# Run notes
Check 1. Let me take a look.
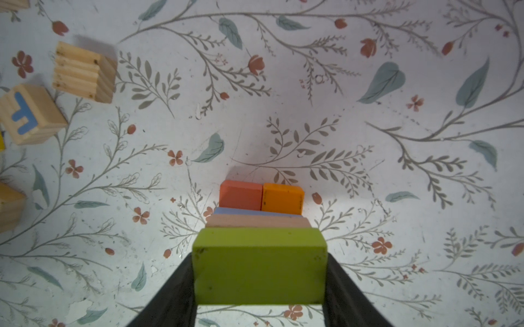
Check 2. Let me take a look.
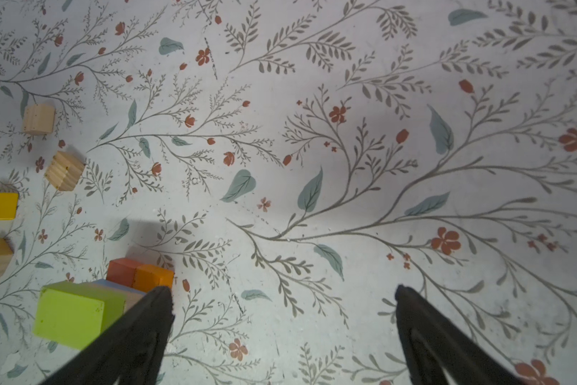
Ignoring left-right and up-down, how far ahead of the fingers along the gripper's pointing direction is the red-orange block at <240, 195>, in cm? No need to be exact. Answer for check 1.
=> 4
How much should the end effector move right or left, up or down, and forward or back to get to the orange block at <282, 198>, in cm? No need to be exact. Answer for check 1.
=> right 2; up 1; forward 4
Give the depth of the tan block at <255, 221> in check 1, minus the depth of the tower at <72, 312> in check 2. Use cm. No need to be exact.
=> -5
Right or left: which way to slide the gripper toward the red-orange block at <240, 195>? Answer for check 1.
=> left
